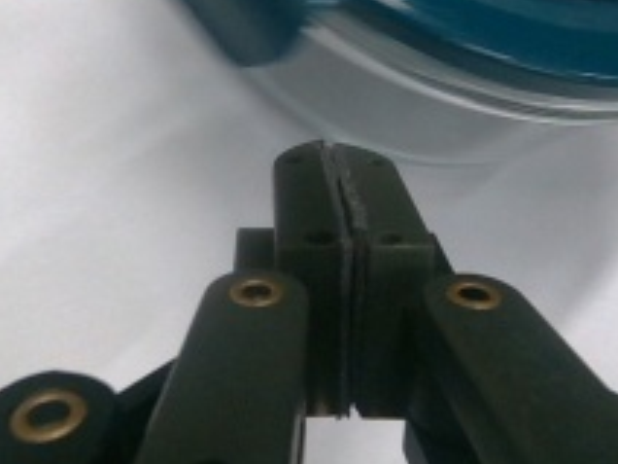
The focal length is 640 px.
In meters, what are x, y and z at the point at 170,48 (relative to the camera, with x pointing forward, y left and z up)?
(0.167, 0.037, 0.049)

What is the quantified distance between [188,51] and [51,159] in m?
0.05

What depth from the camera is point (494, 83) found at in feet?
0.36

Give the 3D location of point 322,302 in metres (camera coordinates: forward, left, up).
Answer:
(0.082, -0.002, -0.009)

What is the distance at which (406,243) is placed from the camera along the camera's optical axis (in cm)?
8.0

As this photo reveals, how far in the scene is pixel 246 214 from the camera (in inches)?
6.14

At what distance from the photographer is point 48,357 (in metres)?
0.13

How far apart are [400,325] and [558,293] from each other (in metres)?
0.10

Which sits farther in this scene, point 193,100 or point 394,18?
point 193,100

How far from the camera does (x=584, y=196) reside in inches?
7.25

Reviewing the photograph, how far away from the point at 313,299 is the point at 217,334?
18 mm

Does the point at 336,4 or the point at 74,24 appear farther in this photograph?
the point at 74,24

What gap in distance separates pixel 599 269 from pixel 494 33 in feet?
0.32

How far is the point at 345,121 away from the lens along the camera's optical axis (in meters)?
0.17

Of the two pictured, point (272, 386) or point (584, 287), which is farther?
point (584, 287)

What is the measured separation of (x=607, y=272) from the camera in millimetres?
177

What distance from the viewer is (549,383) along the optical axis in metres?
0.06

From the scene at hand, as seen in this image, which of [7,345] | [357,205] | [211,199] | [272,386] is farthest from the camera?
[211,199]

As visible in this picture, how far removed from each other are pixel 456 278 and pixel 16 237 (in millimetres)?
104

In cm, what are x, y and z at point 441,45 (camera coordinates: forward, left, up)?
(10.4, -2.2, 3.1)

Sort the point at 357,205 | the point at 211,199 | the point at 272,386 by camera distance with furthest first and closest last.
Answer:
the point at 211,199 → the point at 357,205 → the point at 272,386

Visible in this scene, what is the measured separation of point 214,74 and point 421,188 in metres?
0.06

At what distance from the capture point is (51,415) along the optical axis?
5.9 centimetres
